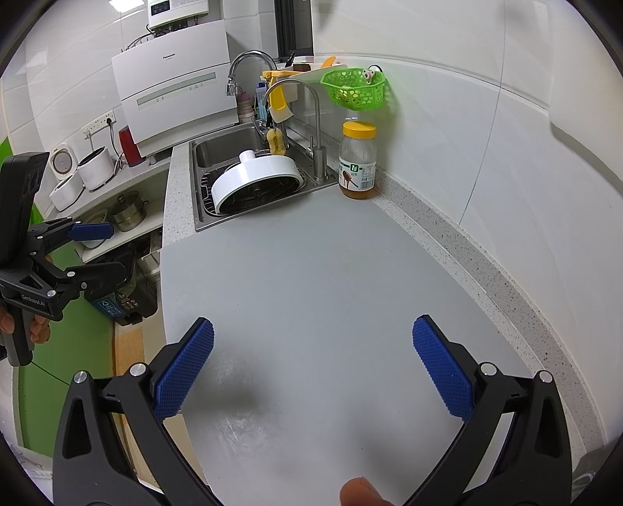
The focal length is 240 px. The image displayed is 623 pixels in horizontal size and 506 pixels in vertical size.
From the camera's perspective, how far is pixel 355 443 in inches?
8.93

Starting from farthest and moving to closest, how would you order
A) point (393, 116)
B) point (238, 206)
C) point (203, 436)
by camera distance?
point (238, 206)
point (393, 116)
point (203, 436)

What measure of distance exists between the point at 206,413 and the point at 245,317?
16.6 cm

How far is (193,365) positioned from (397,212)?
51.9 cm

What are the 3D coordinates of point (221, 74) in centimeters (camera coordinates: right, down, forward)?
(-41.2, -81.4, 82.2)

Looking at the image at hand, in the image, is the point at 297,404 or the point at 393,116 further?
the point at 393,116

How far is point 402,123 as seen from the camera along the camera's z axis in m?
0.418

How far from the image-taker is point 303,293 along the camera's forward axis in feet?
1.281

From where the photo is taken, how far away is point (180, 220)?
1.792 ft

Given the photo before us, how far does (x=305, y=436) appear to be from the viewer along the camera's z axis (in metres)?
0.238

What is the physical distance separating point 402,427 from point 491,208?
357 mm

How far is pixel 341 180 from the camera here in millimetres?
544

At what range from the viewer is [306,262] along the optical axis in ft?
1.425

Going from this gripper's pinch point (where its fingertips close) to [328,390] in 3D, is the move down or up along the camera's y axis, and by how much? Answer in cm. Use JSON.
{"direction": "down", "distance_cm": 14.7}

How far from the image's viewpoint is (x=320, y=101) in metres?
0.663

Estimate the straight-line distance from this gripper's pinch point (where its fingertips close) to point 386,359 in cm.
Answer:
23.5

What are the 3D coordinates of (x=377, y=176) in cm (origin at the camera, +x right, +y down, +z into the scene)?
(16.3, -18.5, 55.5)

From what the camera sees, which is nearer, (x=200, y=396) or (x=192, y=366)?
(x=192, y=366)

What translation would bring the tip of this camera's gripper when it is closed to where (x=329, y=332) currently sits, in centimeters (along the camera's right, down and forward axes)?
(2.5, 8.2, 21.2)

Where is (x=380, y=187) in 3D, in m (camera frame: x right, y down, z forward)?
(0.171, -0.161, 0.563)

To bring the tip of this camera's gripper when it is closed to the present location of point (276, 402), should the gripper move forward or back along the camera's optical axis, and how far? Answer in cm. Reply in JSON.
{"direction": "forward", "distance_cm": 14.2}

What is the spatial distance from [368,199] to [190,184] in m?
0.535

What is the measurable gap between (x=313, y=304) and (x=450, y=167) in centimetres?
34.1

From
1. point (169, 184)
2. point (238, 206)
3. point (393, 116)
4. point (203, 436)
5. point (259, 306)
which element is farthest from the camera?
point (169, 184)

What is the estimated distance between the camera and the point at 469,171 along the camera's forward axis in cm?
32.4

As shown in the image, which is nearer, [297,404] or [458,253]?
[297,404]

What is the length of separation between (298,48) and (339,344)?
1258 millimetres
